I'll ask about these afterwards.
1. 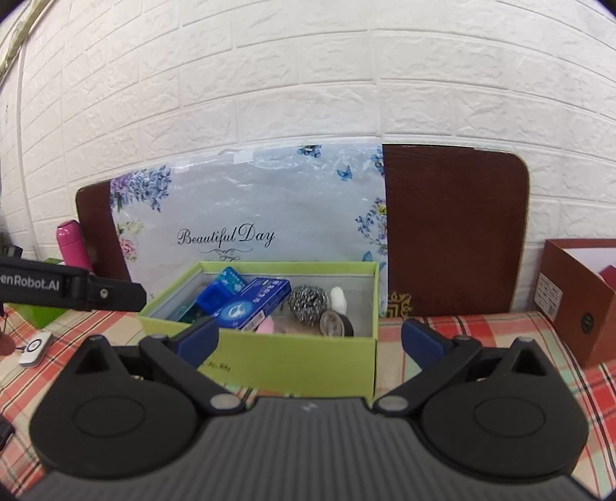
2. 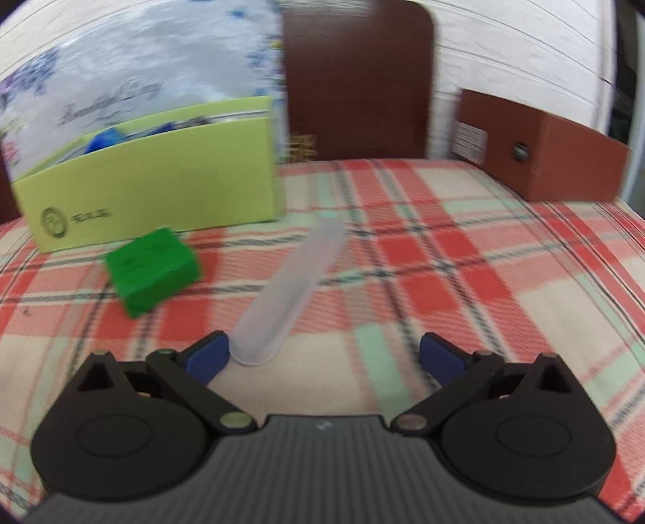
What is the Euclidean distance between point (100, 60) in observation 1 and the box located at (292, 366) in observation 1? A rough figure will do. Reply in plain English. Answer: That's roughly 65 centimeters.
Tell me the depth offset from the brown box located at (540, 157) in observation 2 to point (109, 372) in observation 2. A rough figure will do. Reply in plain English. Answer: About -18 centimeters.
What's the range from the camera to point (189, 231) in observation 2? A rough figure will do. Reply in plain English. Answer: Around 23 centimeters.
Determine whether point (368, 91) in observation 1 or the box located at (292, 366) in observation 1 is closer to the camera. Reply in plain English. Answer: The box located at (292, 366) in observation 1, by the look of it.
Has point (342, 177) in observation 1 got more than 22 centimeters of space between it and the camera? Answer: yes
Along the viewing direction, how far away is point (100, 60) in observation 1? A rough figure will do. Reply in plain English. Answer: The depth is 37 centimeters.
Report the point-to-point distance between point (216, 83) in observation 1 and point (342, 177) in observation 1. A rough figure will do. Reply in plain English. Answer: Looks like 24 centimeters.
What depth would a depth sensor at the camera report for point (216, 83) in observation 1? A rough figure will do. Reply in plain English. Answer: Close to 36 centimeters.
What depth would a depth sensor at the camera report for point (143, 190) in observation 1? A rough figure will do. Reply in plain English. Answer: 42 centimeters from the camera.
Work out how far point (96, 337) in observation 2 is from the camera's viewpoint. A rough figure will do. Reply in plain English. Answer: Looks like 15 centimeters.
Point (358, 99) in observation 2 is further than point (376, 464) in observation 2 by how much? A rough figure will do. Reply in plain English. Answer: Roughly 29 centimeters farther from the camera.
